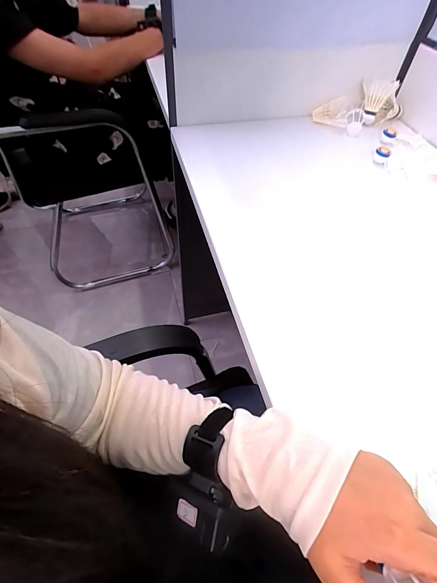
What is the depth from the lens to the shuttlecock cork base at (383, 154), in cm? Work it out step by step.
Edge pixels: (381, 144), (381, 165)
True span across the view ≈ 3.7 cm
Apparent span = 165 - 144 = 21 px
Focal length ≈ 320 px
Depth = focal length × true span / apparent span = 320 × 3.7 / 21 = 56.4 cm
